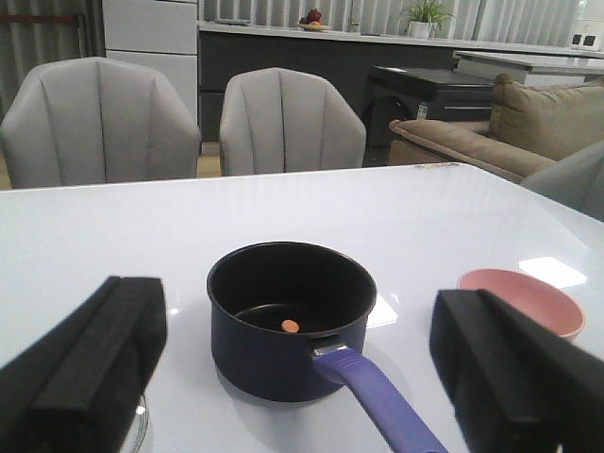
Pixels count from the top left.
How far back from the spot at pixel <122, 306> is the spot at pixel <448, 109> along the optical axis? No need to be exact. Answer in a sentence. With the spot at pixel <122, 306> set to zero depth, the spot at pixel <448, 109> sits at 209 cm.
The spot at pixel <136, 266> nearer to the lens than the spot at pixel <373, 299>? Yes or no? No.
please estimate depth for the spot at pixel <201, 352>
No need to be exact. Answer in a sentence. The spot at pixel <201, 352> lies at roughly 48 cm from the camera.
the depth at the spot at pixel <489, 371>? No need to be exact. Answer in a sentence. From the viewpoint of this photo, the spot at pixel <489, 371> is 8 cm away.
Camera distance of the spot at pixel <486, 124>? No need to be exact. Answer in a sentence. The estimated depth of the spot at pixel <486, 124> from the camera is 220 cm.
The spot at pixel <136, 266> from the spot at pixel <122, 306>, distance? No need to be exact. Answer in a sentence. As the crow flies, the spot at pixel <136, 266> to the spot at pixel <122, 306> is 57 cm.
